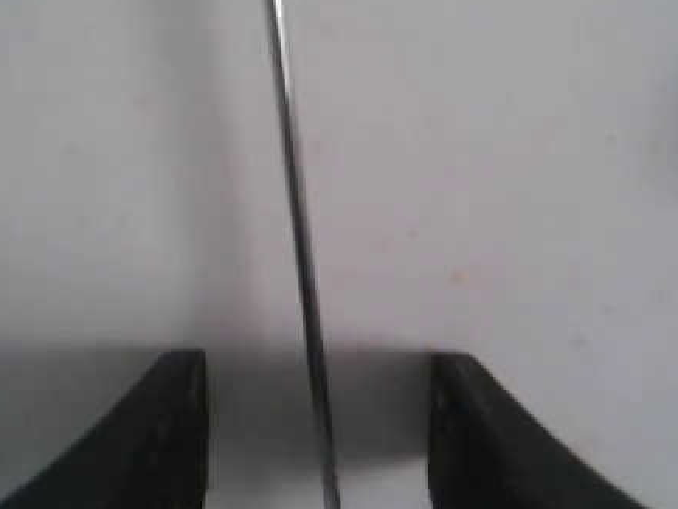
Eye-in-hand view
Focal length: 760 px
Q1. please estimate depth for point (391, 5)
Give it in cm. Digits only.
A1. 9.9

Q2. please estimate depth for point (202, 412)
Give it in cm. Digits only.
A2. 11.3

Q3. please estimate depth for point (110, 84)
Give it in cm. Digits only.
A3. 10.4

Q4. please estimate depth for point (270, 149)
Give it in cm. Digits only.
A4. 10.8

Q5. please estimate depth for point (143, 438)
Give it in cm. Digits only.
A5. 8.9

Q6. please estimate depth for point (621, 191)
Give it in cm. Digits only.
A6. 11.0

